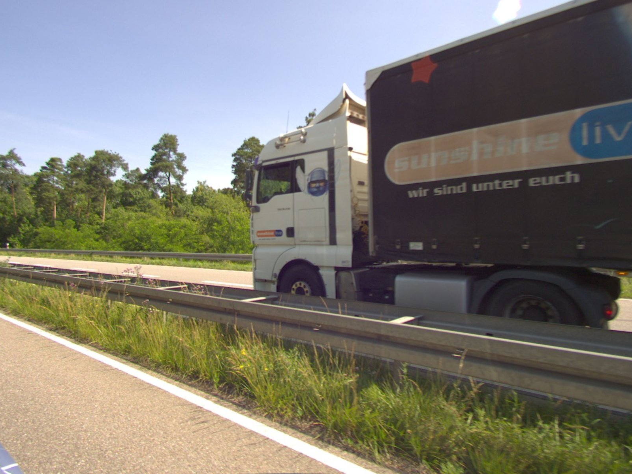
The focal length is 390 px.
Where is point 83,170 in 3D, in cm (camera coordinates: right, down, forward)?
(-4213, -1180, 6878)

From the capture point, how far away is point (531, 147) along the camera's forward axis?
473 centimetres

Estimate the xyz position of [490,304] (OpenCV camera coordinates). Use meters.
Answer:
(2.24, 0.85, 5.26)

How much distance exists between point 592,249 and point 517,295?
2.98 ft

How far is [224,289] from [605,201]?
9691 millimetres

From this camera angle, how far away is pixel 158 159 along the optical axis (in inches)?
2107

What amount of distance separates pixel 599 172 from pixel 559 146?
473 mm

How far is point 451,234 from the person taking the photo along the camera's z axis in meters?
5.46

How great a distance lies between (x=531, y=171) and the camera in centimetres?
473

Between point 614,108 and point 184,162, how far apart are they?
57.9m

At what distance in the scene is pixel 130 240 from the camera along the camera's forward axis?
1237 inches

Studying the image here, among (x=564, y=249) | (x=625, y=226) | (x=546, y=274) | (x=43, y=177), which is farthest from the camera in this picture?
(x=43, y=177)

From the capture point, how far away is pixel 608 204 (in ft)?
14.1

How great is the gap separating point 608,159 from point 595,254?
0.97 m

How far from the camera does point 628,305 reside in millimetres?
4304

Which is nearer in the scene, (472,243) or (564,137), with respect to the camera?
(564,137)

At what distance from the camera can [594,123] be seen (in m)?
4.40

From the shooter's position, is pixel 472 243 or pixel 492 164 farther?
pixel 472 243

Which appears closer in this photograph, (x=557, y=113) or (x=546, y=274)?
(x=557, y=113)

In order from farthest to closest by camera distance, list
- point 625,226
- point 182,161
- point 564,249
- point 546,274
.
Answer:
point 182,161, point 546,274, point 564,249, point 625,226

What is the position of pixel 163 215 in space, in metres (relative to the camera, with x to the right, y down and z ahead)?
(-20.08, -2.73, 50.52)

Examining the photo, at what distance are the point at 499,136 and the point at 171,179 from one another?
179 ft

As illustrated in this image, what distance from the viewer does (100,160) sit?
63.9 m
